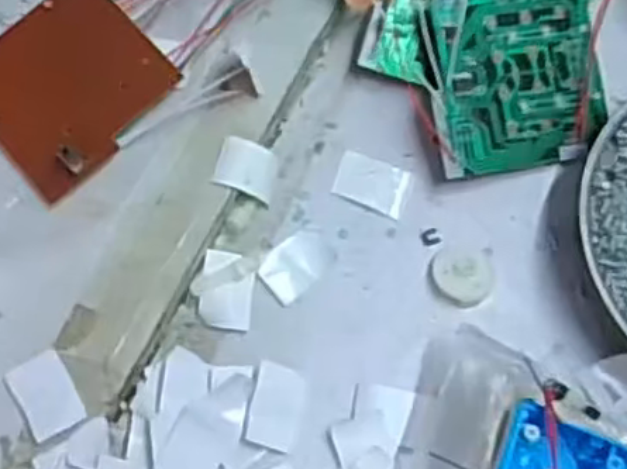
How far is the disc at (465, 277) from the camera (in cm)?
34.5
